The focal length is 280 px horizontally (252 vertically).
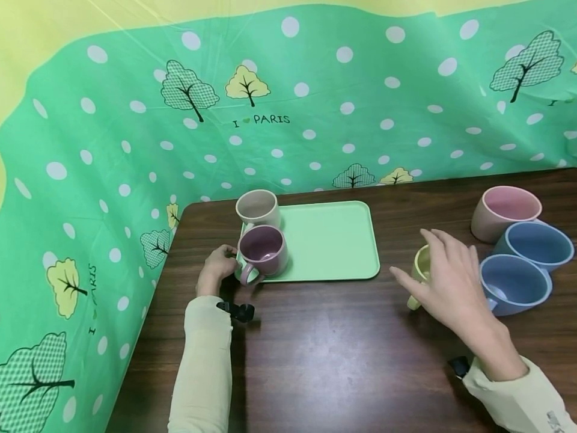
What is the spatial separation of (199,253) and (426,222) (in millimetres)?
523

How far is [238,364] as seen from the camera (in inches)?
19.51

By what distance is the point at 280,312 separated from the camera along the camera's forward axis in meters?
0.543

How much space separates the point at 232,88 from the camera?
501mm

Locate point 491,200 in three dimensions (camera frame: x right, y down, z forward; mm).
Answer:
(368, -32, 502)

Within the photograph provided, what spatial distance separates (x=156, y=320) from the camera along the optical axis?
57.7 centimetres

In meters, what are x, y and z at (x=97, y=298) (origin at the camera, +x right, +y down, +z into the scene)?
(-0.274, 0.131, 0.407)

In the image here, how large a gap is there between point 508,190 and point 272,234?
0.436m

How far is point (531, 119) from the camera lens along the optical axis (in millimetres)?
538

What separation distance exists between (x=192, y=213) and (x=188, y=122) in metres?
0.294

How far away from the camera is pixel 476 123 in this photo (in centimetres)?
49.9

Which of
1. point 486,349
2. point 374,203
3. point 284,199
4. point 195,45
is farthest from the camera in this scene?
point 284,199

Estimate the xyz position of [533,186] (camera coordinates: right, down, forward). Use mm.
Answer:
(566, -76, 638)

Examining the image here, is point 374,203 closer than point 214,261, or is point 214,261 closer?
point 214,261

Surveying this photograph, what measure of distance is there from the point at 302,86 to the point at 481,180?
513 millimetres

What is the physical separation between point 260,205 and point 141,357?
40.0cm

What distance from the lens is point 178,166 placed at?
2.233 feet

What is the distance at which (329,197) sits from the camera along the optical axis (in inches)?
28.26

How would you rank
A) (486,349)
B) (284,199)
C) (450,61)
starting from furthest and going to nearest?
(284,199) → (450,61) → (486,349)

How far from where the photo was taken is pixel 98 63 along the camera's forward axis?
457 millimetres

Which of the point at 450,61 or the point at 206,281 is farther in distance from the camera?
the point at 206,281

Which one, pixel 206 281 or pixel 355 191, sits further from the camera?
pixel 355 191

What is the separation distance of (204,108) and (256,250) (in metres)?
0.316
